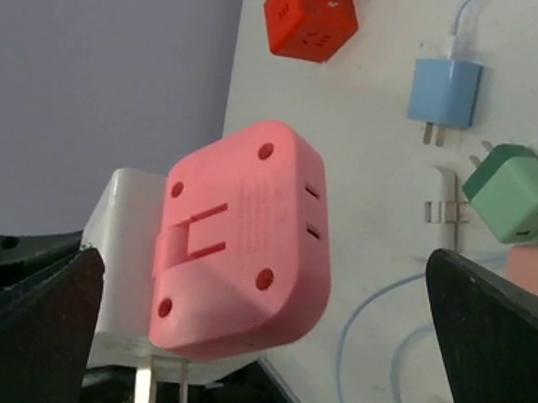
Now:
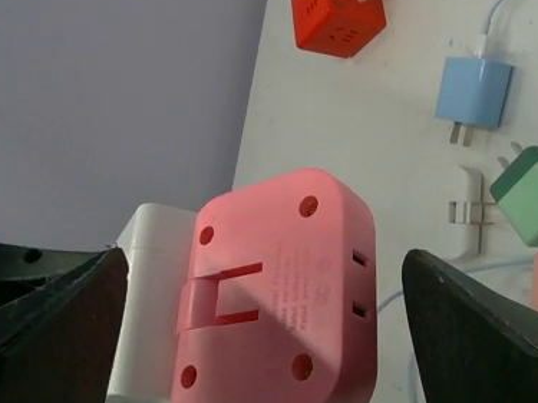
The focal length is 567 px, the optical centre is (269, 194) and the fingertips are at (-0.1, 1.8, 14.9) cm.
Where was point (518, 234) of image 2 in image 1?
[491, 231]
